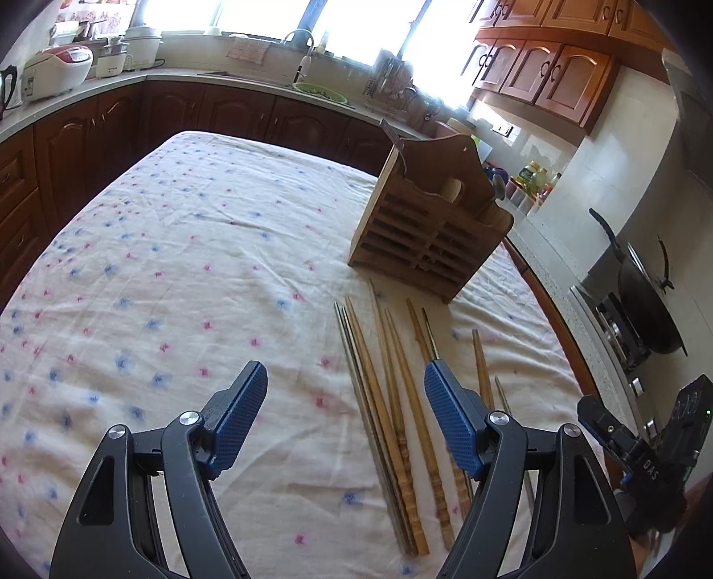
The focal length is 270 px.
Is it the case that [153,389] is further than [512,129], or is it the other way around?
[512,129]

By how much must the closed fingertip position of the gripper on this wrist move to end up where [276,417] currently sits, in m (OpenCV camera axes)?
(-0.043, 0.047, 0.034)

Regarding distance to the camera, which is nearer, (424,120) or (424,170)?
(424,170)

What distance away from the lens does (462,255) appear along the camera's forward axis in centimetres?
28.4

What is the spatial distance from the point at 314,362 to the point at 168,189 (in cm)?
28.4

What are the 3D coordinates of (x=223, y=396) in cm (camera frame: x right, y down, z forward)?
(-4.2, 3.6, 8.6)

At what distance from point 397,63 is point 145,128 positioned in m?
1.40

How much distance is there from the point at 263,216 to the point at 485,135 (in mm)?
1815

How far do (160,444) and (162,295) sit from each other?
0.531 feet

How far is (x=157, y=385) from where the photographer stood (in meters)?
0.14

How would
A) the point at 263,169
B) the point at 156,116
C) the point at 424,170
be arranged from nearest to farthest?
1. the point at 424,170
2. the point at 263,169
3. the point at 156,116

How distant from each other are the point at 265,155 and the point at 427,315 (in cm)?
39.3

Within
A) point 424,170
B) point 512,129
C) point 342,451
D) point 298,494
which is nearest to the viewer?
point 298,494

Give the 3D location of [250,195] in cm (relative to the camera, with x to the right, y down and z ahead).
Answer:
(-12.3, -13.0, 33.7)

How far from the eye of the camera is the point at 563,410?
27.3 cm

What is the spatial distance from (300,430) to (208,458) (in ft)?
0.37

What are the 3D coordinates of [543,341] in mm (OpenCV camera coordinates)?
(337, 83, 369)

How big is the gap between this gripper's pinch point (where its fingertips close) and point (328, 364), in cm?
8.3

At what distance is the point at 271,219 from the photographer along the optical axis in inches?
12.39

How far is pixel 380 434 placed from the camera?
182 mm

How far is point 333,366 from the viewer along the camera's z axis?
210 mm

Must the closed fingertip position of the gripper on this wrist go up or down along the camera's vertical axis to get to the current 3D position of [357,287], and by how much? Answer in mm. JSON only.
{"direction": "up", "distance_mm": 41}

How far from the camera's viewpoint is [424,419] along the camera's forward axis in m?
0.20

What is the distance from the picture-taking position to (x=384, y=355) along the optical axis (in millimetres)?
235

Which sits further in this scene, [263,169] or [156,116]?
[156,116]

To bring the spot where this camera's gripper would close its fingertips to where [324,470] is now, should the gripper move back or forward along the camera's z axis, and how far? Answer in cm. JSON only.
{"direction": "forward", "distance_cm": 1.9}

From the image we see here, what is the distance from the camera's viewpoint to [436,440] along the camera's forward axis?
193mm
